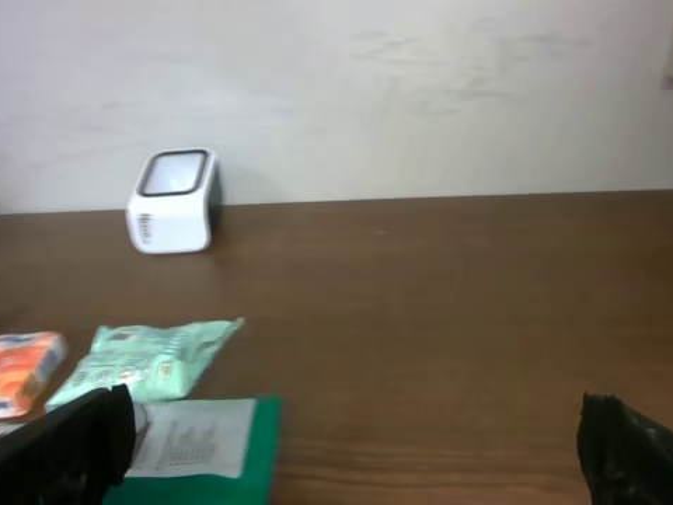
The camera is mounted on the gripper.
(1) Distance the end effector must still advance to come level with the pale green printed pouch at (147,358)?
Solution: 192 mm.
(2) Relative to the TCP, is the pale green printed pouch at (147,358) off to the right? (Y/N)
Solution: N.
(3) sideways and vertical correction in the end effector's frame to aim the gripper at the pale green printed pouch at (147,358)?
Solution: Left: 143 mm; down: 134 mm.
